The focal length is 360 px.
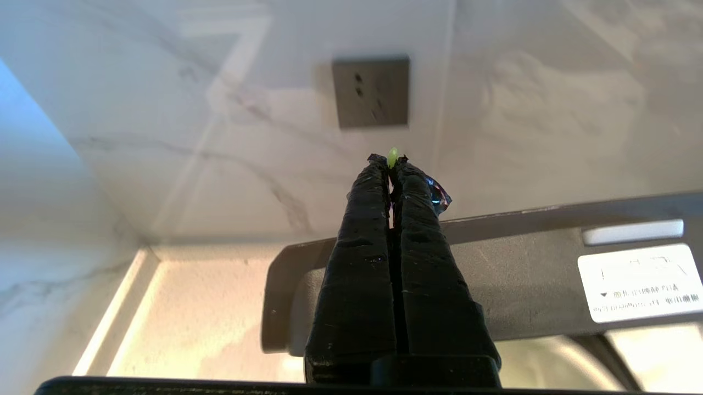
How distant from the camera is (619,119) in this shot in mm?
449

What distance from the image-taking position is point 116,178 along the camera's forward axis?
19.39 inches

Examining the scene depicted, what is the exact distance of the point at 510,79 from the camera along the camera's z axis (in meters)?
0.40

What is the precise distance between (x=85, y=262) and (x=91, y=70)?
25.5 centimetres

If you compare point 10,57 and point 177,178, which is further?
point 177,178

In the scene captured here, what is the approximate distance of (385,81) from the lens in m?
0.39

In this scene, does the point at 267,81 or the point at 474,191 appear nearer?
the point at 267,81

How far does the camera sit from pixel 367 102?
1.348 ft

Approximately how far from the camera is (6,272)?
37.4cm

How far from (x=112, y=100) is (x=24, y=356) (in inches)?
11.89

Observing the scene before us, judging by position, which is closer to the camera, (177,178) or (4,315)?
(4,315)

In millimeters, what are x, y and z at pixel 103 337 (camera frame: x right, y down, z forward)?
(-345, 187, 488)

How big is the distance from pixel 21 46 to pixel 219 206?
0.921 feet

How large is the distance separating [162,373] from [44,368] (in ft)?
0.43

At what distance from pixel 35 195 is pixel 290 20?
0.36 metres

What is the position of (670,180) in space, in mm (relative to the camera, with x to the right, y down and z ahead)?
(489, -36, 536)

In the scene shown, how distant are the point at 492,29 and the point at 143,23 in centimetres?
35.3

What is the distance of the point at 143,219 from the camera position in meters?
0.56

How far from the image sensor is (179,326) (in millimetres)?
530

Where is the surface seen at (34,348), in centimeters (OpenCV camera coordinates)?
(-36.2, 16.6, 40.1)

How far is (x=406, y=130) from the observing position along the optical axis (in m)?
0.44
